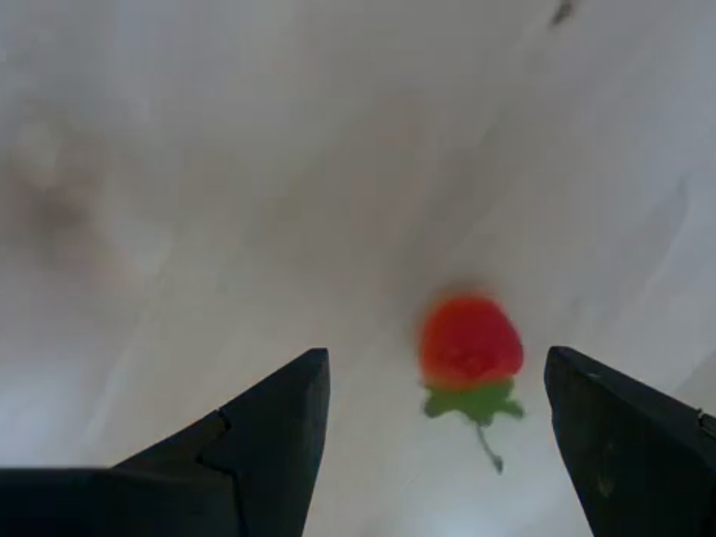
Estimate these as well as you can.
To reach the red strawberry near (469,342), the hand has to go right.
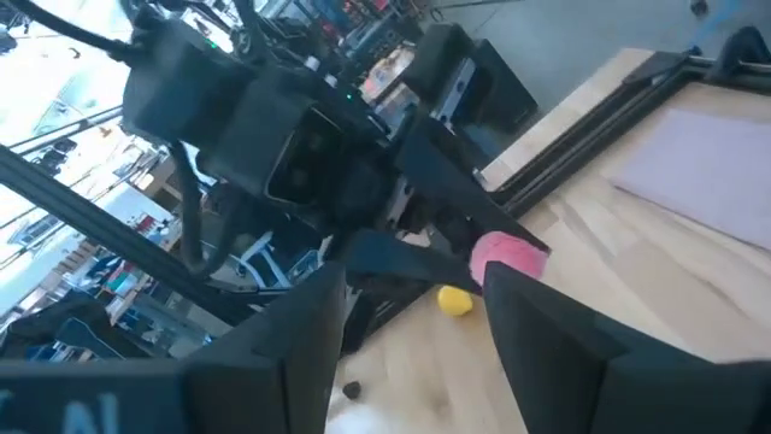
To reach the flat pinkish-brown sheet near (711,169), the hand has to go right.
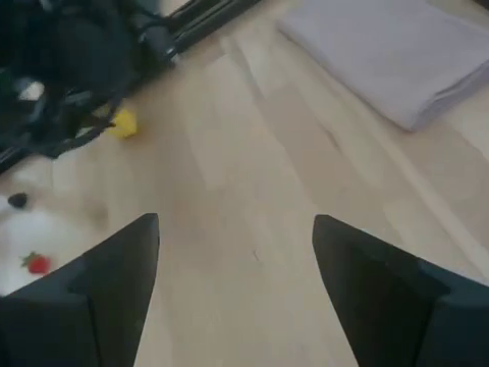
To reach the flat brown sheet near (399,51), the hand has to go right.
